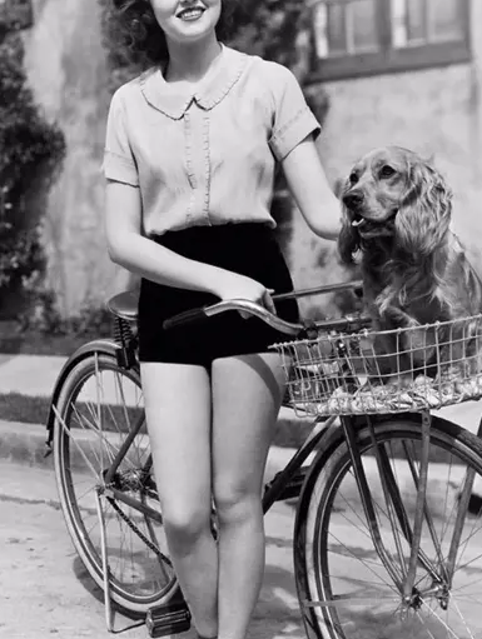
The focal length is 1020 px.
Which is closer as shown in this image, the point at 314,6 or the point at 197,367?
the point at 197,367

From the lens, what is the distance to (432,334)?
7.20 feet

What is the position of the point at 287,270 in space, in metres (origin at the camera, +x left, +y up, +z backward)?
(-0.12, 0.13, -2.67)

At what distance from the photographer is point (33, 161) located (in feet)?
29.1

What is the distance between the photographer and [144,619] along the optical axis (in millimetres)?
3214

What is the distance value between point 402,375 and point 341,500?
77cm

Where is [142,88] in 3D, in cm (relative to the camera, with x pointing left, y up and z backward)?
(25, 58, -259)

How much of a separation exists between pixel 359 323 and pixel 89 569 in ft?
5.25

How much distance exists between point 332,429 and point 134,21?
3.80 ft

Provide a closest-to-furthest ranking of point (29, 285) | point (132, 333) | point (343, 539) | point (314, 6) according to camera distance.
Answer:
point (132, 333), point (343, 539), point (314, 6), point (29, 285)

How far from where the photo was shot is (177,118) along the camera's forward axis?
2.50 meters

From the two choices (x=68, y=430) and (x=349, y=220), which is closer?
(x=349, y=220)

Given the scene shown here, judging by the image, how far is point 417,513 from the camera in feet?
7.55

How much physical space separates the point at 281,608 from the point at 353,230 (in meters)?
1.63

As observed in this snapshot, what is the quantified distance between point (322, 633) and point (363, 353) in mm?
820

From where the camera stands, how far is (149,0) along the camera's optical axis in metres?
2.60

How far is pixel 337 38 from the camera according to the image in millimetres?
6982

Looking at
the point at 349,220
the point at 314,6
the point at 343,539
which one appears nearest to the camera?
the point at 349,220

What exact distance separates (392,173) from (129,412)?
4.72 feet

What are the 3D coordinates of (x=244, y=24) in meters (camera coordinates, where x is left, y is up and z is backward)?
(-0.03, 2.03, -7.02)

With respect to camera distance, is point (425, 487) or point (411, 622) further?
point (411, 622)

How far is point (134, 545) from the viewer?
138 inches

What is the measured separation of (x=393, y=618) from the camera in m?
3.20
